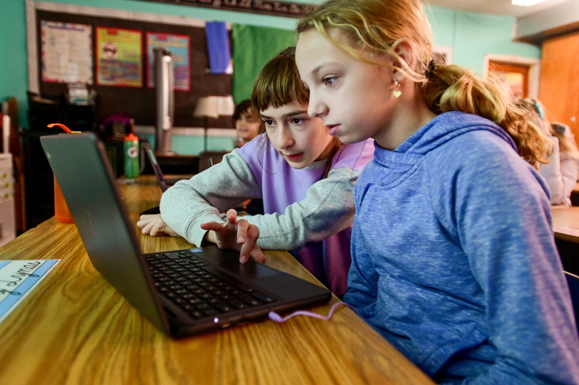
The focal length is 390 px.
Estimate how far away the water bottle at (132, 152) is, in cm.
230.1
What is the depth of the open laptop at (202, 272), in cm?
46.4
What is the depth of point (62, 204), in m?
1.025
